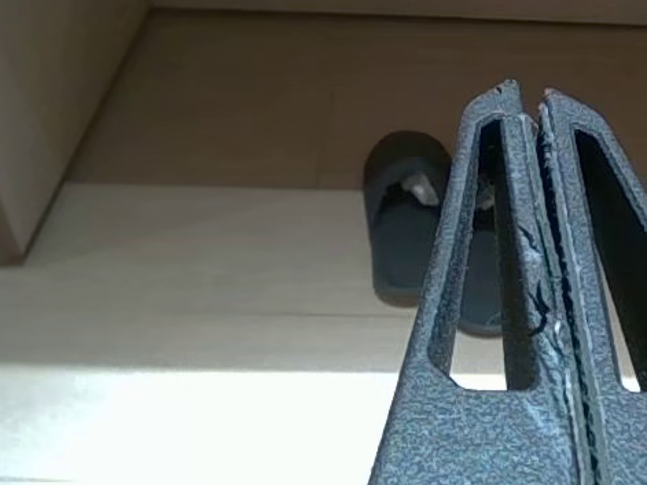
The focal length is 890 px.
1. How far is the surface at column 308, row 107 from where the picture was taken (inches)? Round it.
The camera is 47 inches from the surface at column 308, row 107.
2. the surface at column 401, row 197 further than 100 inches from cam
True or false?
False.
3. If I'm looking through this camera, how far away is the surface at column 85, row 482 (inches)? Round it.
Estimated at 33 inches.
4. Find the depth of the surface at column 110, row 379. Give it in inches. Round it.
Its depth is about 36 inches.
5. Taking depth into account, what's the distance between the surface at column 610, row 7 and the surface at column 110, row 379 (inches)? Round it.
That's roughly 34 inches.
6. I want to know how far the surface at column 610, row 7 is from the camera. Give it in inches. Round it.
The camera is 50 inches from the surface at column 610, row 7.
